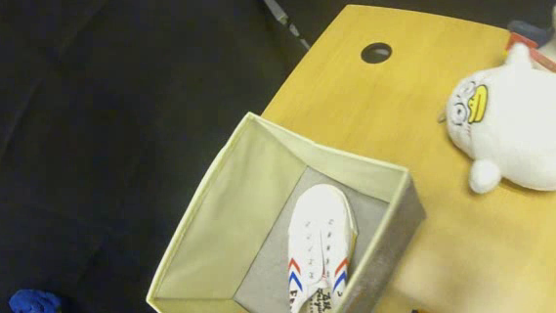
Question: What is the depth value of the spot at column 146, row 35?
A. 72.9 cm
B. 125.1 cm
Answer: A

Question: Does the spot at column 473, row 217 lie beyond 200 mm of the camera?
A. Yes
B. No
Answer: A

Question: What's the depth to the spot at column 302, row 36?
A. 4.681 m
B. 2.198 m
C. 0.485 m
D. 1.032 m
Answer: D

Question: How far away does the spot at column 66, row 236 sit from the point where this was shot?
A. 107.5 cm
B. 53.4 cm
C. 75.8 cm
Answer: C

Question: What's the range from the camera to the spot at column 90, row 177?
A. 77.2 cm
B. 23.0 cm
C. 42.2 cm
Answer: A

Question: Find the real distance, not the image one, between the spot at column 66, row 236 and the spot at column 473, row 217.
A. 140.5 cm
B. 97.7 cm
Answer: B

